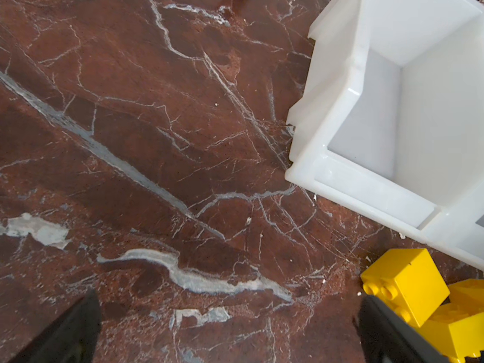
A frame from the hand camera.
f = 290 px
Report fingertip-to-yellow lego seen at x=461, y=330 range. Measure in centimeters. 19.9 cm
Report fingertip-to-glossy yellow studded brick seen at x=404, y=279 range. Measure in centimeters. 15.6 cm
